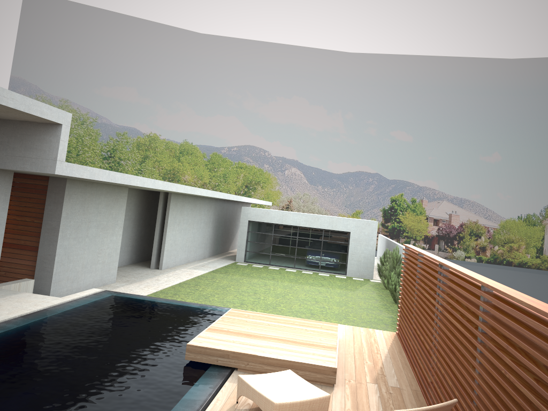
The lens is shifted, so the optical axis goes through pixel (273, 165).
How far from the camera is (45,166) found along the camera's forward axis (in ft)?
28.3

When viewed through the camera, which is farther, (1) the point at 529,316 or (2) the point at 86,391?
(2) the point at 86,391

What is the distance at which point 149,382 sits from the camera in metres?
5.52

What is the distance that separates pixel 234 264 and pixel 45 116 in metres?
15.9

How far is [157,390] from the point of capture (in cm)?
532

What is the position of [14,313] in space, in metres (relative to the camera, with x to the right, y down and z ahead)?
(-4.24, 2.42, 7.73)

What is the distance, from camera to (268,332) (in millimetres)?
7381

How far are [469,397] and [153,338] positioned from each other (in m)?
4.77

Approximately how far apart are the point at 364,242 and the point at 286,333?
16.1 m

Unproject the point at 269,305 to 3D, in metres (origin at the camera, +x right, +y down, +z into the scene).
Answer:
(-0.13, 4.04, 13.68)

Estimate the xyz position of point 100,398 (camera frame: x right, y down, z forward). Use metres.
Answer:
(-1.82, 2.44, 4.95)

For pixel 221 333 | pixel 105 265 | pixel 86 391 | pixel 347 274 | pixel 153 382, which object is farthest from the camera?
pixel 347 274

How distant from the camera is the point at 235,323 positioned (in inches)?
303

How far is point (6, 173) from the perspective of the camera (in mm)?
9442

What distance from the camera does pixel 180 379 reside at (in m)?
5.73

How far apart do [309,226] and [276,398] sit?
18800 millimetres

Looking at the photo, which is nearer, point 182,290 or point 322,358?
point 322,358

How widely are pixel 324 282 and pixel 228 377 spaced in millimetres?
14159

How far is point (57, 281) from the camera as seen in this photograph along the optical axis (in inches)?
453

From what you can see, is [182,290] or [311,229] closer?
[182,290]

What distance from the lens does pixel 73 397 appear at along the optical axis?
4.90 meters

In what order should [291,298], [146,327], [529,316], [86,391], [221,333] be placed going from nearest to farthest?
[529,316], [86,391], [221,333], [146,327], [291,298]

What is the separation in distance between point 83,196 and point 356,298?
976cm
